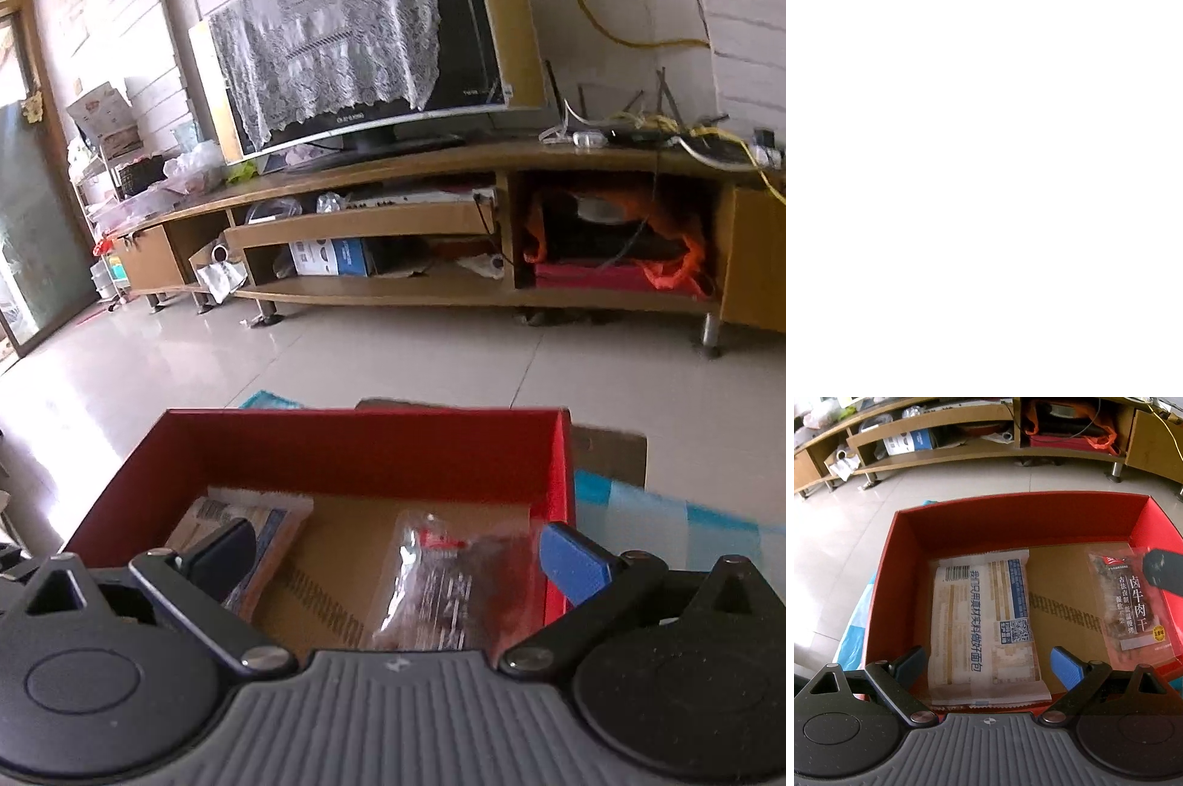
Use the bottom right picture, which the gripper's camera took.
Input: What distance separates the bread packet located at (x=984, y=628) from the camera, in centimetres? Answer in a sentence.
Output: The camera sees the bread packet located at (x=984, y=628) at a depth of 17.8 centimeters.
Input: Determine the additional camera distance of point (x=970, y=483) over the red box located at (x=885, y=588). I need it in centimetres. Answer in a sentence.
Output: The distance from the camera to point (x=970, y=483) exceeds that to the red box located at (x=885, y=588) by 63.4 centimeters.
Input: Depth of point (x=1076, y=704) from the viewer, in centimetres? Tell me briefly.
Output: Point (x=1076, y=704) is at a depth of 6.2 centimeters.
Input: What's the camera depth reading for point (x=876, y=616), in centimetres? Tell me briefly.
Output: The image puts point (x=876, y=616) at a depth of 14.4 centimeters.
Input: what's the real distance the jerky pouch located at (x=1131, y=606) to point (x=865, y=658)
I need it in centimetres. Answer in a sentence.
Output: The Euclidean distance from the jerky pouch located at (x=1131, y=606) to point (x=865, y=658) measures 22.6 centimeters.
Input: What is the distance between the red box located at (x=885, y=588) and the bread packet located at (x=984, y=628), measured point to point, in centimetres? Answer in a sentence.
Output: Taking depth into account, the red box located at (x=885, y=588) and the bread packet located at (x=984, y=628) are 8.4 centimeters apart.
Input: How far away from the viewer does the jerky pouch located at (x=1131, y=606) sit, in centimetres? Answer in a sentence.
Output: The jerky pouch located at (x=1131, y=606) sits 18.4 centimeters from the camera.
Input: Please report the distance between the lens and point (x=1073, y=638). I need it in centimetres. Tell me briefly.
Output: Looking through the camera, point (x=1073, y=638) is about 18.6 centimeters away.
